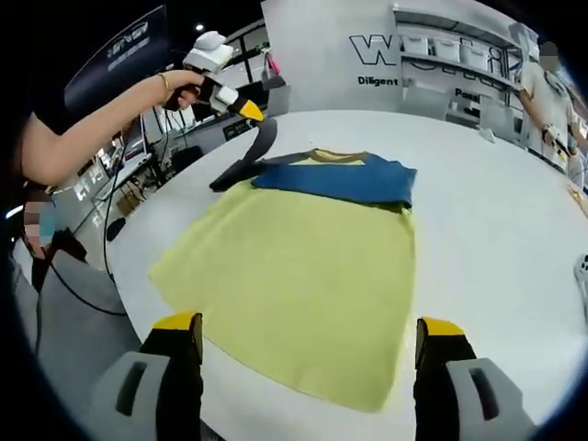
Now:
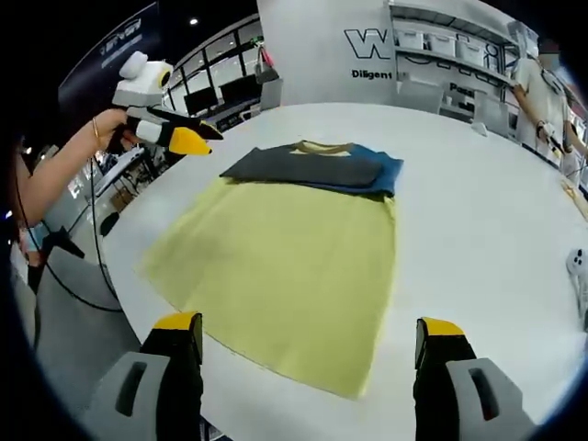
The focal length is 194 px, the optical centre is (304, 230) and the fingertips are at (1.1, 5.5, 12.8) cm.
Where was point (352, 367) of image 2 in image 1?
[370, 382]
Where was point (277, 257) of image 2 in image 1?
[295, 269]
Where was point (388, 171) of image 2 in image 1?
[403, 181]
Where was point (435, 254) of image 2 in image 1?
[452, 264]
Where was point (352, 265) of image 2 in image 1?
[372, 278]
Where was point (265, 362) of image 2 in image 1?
[278, 378]
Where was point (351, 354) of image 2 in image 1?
[370, 369]
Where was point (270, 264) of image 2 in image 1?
[287, 275]
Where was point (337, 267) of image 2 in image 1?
[357, 280]
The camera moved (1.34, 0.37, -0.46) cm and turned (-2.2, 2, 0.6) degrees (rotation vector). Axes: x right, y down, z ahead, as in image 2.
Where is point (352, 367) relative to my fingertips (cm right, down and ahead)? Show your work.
In image 1: (370, 382)
Lens distortion: too large to triangulate
Depth ~ 12.6 cm
Right of the camera ~ 3.9 cm
Down from the camera ~ 11.1 cm
Offset = (right, down, depth) - fingertips = (3.9, 11.1, 12.6) - (1.1, 5.5, 12.8) = (2.8, 5.6, -0.2) cm
Would closing now pinch that exact spot? no
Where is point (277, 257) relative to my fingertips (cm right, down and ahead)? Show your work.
In image 1: (295, 269)
Lens distortion: small
Without the rotation = (295, 269) rotated by (2.2, -2, -0.6) degrees = (289, 262)
Disparity in x = 289 - 277 = 12 px
Pixels from centre = 289 - 304 = -15 px
Depth = (focal length * move right - pixels from centre * move ahead) / disparity = (194 * 1.34 - (-15) * (-0.46)) / 12 = (259.96 - 6.9) / 12 = 253.06 / 12 = 21.1 cm
Right of the camera = (x - centre x) * depth / focal length = (277 - 304) * 21.1 / 194 = -2.9 cm
Down from the camera = (y - centre y) * depth / focal length = (257 - 230) * 21.1 / 194 = 2.9 cm
Offset = (right, down, depth) - fingertips = (-2.9, 2.9, 21.1) - (1.1, 5.5, 12.8) = (-4.0, -2.6, 8.3) cm
Would closing now pinch that exact spot? no
